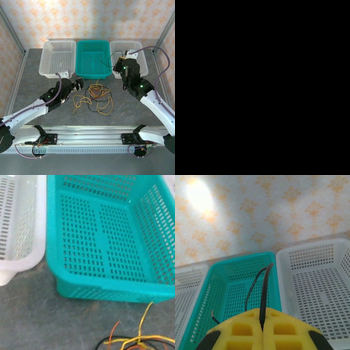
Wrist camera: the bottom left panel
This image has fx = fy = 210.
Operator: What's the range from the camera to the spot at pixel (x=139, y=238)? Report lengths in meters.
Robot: The depth is 0.484 meters.
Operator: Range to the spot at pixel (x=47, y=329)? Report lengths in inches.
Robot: Somewhere near 11.6 inches.
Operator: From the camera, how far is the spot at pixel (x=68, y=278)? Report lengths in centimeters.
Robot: Around 23.1 centimeters.
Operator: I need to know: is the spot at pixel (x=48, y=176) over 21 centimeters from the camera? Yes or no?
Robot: yes
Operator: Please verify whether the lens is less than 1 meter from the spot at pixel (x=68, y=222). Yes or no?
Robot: yes
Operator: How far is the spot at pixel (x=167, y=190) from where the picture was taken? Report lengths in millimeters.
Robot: Its depth is about 452 millimeters.
